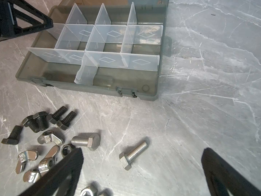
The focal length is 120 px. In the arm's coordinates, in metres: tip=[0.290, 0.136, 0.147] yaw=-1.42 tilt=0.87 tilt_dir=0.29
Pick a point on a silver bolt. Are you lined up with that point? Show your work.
Silver bolt: pixel (133, 156)
Where the gripper would land if it went straight down: (152, 145)
Error right in the picture ≈ -0.032 m
Error up in the picture ≈ -0.014 m
Picture right, in the arm's axes = (cos(yaw), sin(yaw)) = (cos(-1.42), sin(-1.42)) = (0.150, -0.989)
Picture up, in the arm's axes = (-sin(yaw), cos(yaw)) = (0.989, 0.150)
Move = error right × picture right + error up × picture up = -0.032 × (0.150, -0.989) + (-0.014) × (0.989, 0.150) = (-0.019, 0.030) m
Goal = tip + move = (0.290, 0.136) + (-0.019, 0.030) = (0.271, 0.166) m
Length of the move = √((-0.019)² + 0.030²) = 0.036 m
Lined up (within 0.02 m)? 0.036 ≥ 0.02, so no
